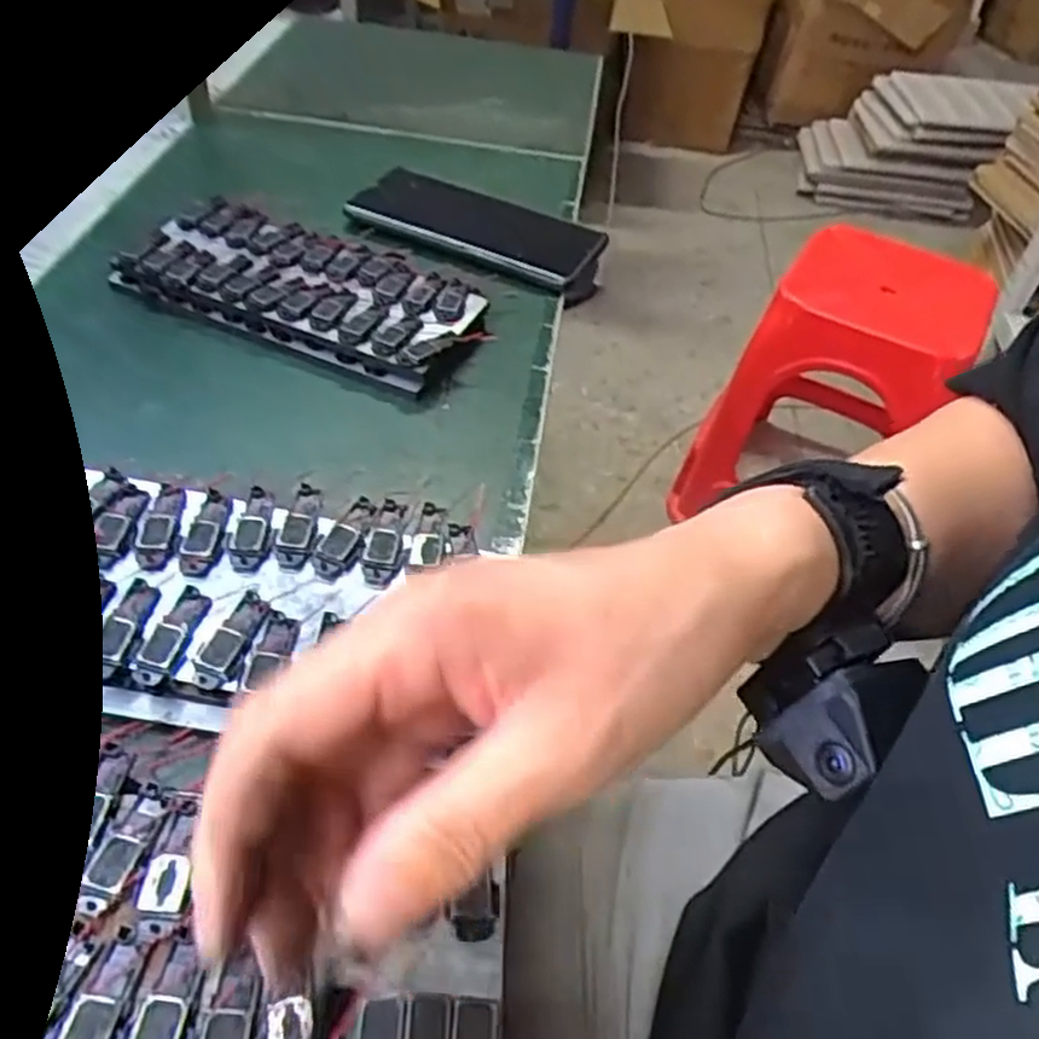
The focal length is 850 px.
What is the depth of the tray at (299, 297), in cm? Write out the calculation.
Edge pixels: (160, 226), (488, 338)
Physical span ≈ 19.8 cm
Span in the image = √((488 - 160)² + (338 - 226)²) = 347 px
Depth = focal length · physical span / span in the image = 850 · 19.8 / 347 = 48.5 cm
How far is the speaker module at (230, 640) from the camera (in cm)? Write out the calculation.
Edge pixels: (258, 595), (198, 688)
Physical span ≈ 4.1 cm
Span in the image = √((258 - 198)² + (688 - 595)²) = 111 px
Depth = focal length · physical span / span in the image = 850 · 4.1 / 111 = 31.4 cm
